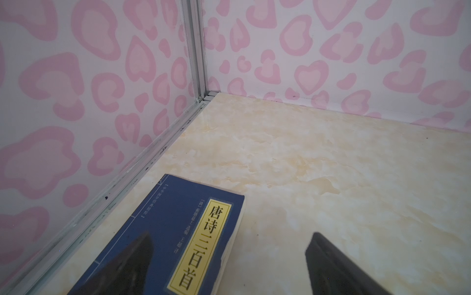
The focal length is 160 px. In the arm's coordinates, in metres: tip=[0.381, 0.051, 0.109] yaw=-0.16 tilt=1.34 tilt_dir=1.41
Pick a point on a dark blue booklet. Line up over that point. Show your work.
Dark blue booklet: pixel (165, 254)
Where the gripper would land: (227, 289)
Gap right in the picture: about -0.063 m
Gap up in the picture: about 0.025 m
Picture right, in the arm's axes = (cos(yaw), sin(yaw)) = (cos(-0.16), sin(-0.16)) = (0.987, -0.159)
Picture up, in the arm's axes = (-sin(yaw), cos(yaw)) = (0.159, 0.987)
Move = gap right * picture right + gap up * picture up = -0.063 * (0.987, -0.159) + 0.025 * (0.159, 0.987) = (-0.058, 0.035) m
Goal = tip + move = (0.381, 0.051) + (-0.058, 0.035) = (0.323, 0.086) m
Distance to move = sqrt((-0.058)^2 + 0.035^2) = 0.068 m
Already lined up (within 0.02 m)? 0.068 >= 0.02, so no
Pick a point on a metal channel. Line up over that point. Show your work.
Metal channel: pixel (59, 247)
Where the gripper would land: (227, 289)
Gap right in the picture: about -0.240 m
Gap up in the picture: about 0.057 m
Picture right, in the arm's axes = (cos(yaw), sin(yaw)) = (cos(-0.16), sin(-0.16)) = (0.987, -0.159)
Picture up, in the arm's axes = (-sin(yaw), cos(yaw)) = (0.159, 0.987)
Move = gap right * picture right + gap up * picture up = -0.240 * (0.987, -0.159) + 0.057 * (0.159, 0.987) = (-0.228, 0.094) m
Goal = tip + move = (0.381, 0.051) + (-0.228, 0.094) = (0.153, 0.145) m
Distance to move = sqrt((-0.228)^2 + 0.094^2) = 0.247 m
Already lined up (within 0.02 m)? 0.247 >= 0.02, so no
